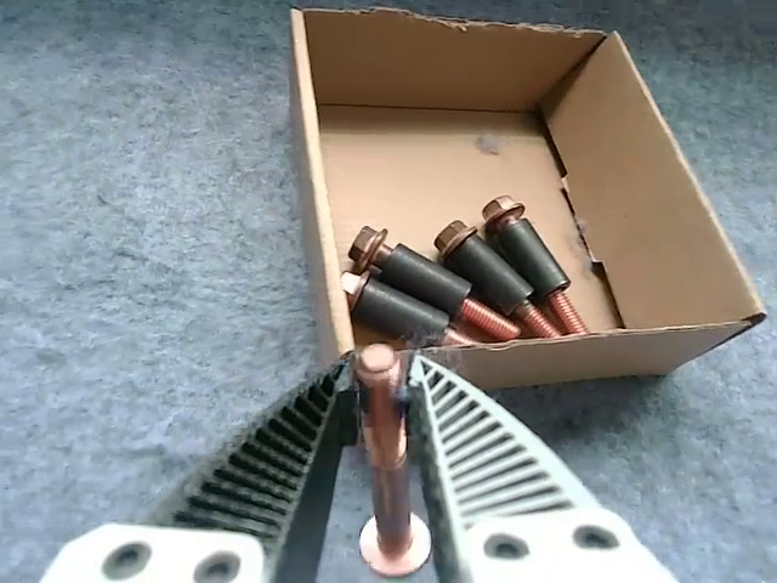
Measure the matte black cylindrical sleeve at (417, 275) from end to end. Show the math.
Actual size ~ 3.4 cm
Endpoints: (386, 259), (463, 300)
Size in the image = sqrt((463 - 386)**2 + (300 - 259)**2) = 87 px
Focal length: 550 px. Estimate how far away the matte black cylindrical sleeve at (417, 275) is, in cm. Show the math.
Distance = focal length * actual size / size in the image = 550 * 3.4 / 87 = 21.5 cm
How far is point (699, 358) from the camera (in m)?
0.240
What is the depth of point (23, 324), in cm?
19.3
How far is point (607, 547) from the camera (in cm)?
7.5
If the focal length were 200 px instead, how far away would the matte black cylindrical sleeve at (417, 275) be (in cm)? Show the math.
Distance = focal length * actual size / size in the image = 200 * 3.4 / 87 = 7.8 cm
